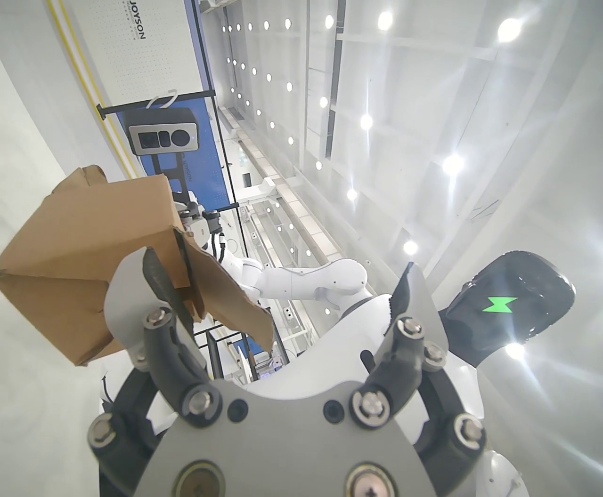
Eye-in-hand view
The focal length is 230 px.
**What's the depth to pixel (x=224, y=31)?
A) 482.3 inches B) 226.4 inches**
B)

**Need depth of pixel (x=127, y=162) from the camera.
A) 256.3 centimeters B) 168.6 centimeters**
A)

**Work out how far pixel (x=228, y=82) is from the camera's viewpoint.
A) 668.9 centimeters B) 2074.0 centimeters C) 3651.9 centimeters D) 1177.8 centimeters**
A)

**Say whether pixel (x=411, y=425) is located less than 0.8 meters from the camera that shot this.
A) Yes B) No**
A)

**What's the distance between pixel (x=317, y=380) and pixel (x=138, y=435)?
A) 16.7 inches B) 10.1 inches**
A)

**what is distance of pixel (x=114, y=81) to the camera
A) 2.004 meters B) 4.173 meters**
A)

